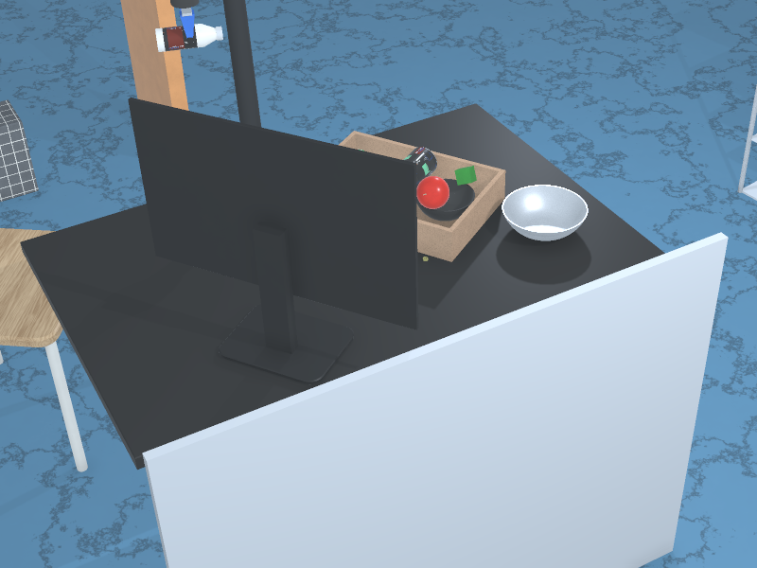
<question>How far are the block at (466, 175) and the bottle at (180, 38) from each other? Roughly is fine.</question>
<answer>0.7 meters</answer>
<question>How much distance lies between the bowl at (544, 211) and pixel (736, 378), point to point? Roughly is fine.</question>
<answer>1.0 meters</answer>
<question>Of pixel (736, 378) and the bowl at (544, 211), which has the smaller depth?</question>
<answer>the bowl at (544, 211)</answer>
